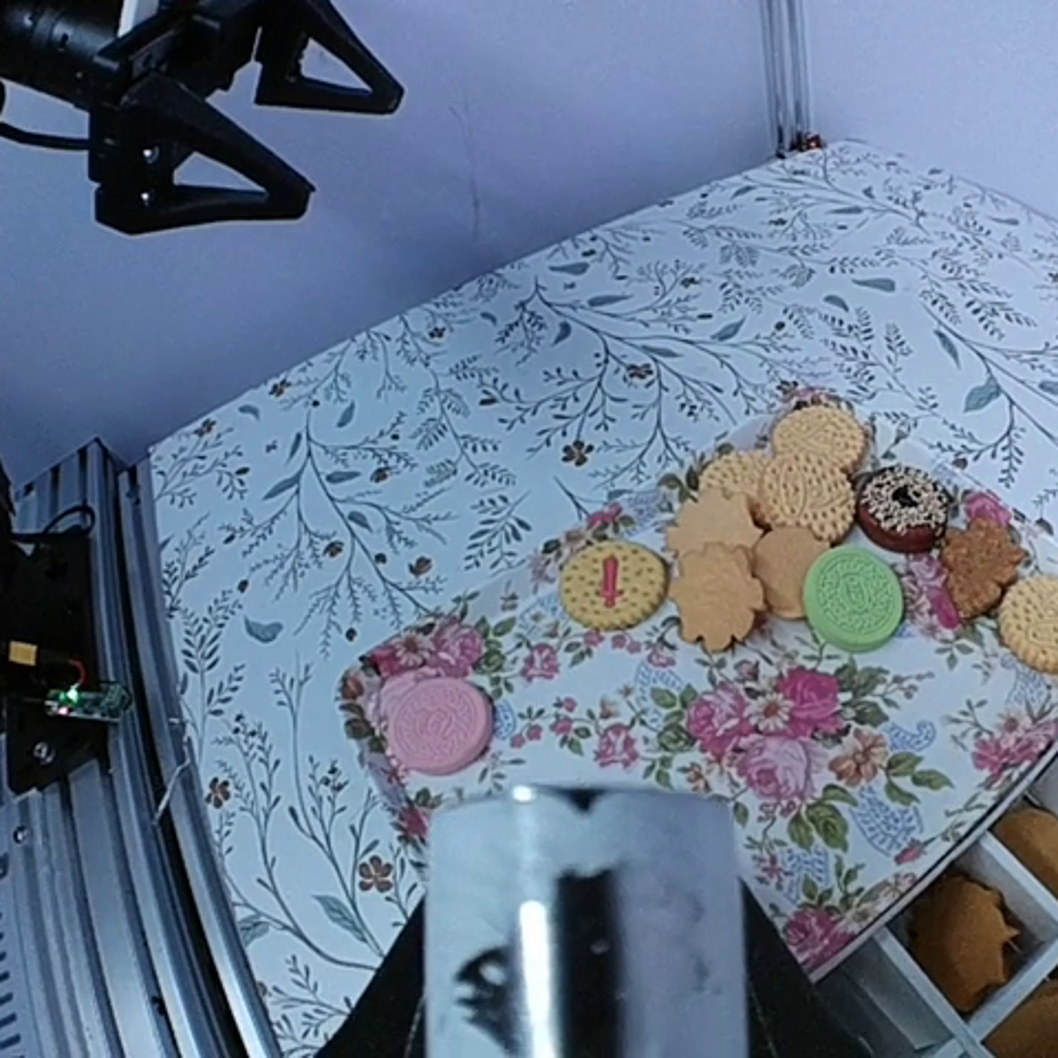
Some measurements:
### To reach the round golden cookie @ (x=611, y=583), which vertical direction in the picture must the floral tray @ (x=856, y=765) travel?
Up.

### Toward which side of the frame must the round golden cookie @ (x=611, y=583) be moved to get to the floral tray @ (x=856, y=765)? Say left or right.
Right.

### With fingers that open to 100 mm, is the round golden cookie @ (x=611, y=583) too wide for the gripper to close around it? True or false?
False.

